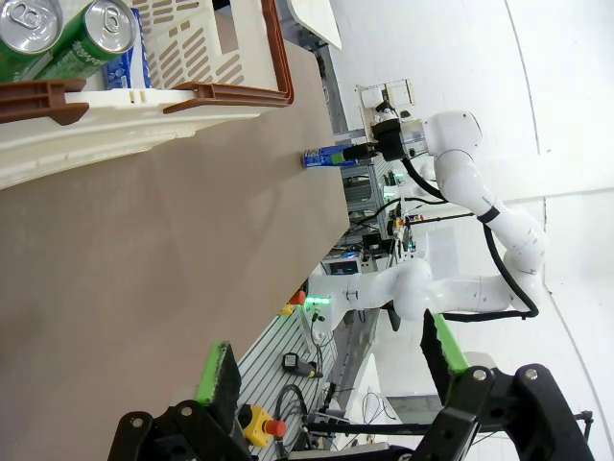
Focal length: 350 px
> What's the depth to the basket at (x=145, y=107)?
16.2 centimeters
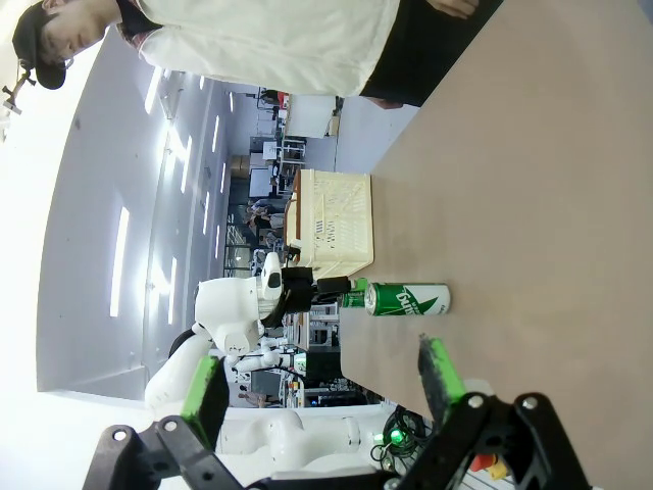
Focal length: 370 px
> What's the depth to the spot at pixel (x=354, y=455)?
94.9 centimeters
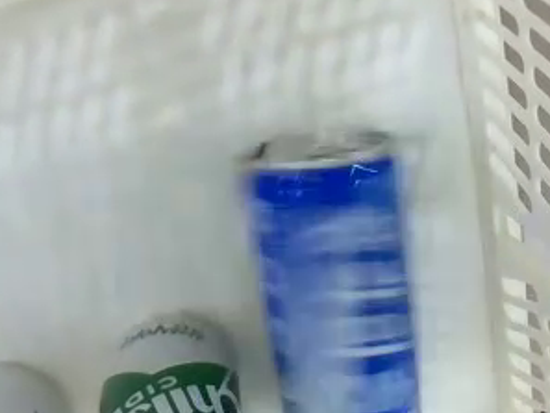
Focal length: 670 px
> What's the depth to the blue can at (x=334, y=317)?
20.7 centimeters
